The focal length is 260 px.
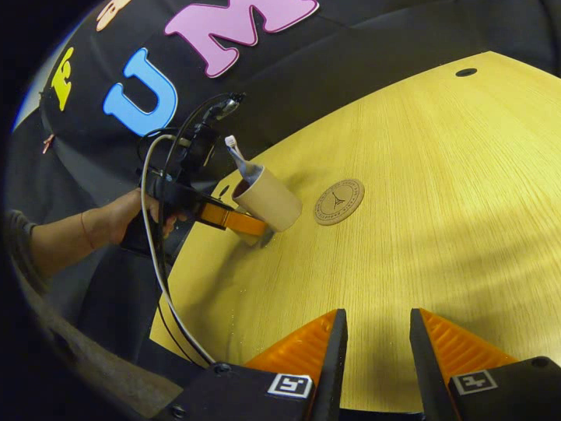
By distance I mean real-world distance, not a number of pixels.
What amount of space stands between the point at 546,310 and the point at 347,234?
24.0cm

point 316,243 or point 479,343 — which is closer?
point 479,343

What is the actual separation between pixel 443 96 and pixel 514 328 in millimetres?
462

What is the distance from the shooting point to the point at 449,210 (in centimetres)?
20.6

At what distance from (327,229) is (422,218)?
0.139m

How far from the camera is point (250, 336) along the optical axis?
1.020 feet

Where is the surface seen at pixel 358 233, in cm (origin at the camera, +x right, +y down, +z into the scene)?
(9.2, 3.2, 28.7)

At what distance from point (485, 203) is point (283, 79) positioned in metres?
0.631

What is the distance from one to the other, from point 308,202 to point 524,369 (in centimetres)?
39.8

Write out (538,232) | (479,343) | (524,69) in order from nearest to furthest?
(479,343) → (538,232) → (524,69)

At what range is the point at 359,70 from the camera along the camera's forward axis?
55.1 centimetres

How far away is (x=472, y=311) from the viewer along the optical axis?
5.10 inches

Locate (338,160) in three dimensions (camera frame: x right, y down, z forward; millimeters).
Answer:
(106, -108, 458)

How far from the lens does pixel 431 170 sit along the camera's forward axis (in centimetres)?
26.1

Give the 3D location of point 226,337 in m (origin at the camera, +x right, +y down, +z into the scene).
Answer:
(-0.104, 0.223, 0.353)

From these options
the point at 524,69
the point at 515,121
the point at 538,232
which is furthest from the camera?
the point at 524,69

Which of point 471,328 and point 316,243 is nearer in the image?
point 471,328

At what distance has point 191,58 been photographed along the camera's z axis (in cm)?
57.8

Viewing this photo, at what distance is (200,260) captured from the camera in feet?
2.163

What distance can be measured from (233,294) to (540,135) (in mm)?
525

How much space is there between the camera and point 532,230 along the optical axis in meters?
0.122

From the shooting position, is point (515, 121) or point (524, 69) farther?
point (524, 69)

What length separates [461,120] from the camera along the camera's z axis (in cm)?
27.6
